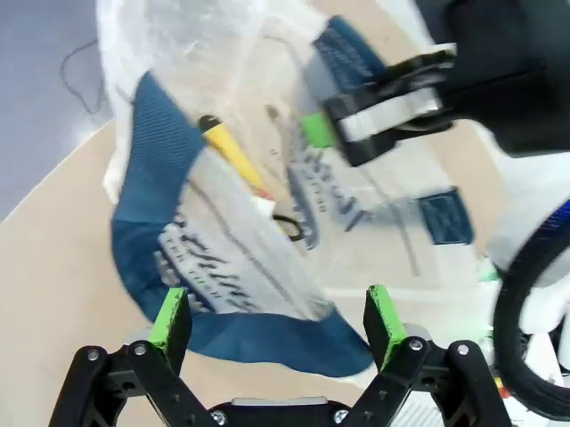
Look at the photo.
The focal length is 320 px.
Q: For the log: distance between point [552, 350] and point [148, 407] (centimeters)?
A: 141
Q: For the log: distance between point [543, 342] and point [23, 113] (centimeters)?
A: 229
Q: For the log: distance between point [432, 376] and point [67, 110] (centimeters)?
A: 147
Q: I want to know how far point [148, 407] is from the camera. I need it in centimeters.
A: 34
Q: How far is point [67, 110] from me, looking through this camera (centimeters)?
A: 105
